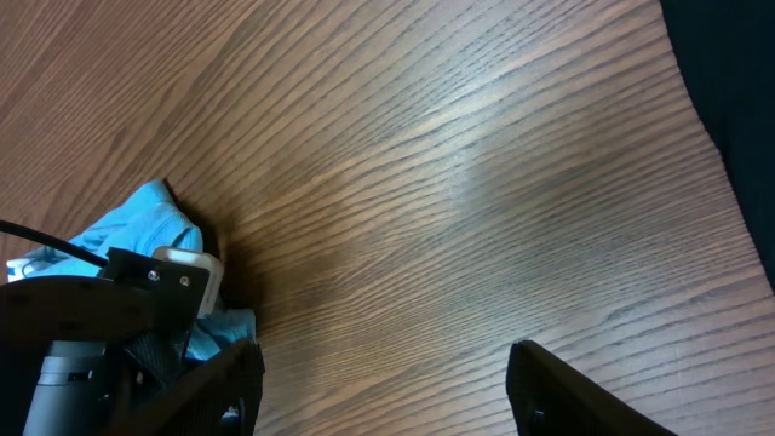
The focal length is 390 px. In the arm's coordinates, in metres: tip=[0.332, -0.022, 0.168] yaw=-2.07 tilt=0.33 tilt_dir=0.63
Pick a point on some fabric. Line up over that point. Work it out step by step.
Fabric: at (719, 29)
Spot straight below the gripper: (466, 195)
Error right in the picture: about 0.118 m
Error up in the picture: about 0.094 m
Picture right, in the arm's axes = (cos(yaw), sin(yaw)) = (cos(-2.07), sin(-2.07)) = (-0.479, -0.878)
Picture up, in the arm's axes = (-sin(yaw), cos(yaw)) = (0.878, -0.479)
Move = error right * picture right + error up * picture up = 0.118 * (-0.479, -0.878) + 0.094 * (0.878, -0.479) = (0.026, -0.149) m
New position = tip + move = (0.332, -0.022) + (0.026, -0.149) = (0.358, -0.171) m
Distance to move = sqrt(0.026^2 + (-0.149)^2) = 0.151 m
Lined up to begin with (within 0.02 m)? 0.151 >= 0.02, so no
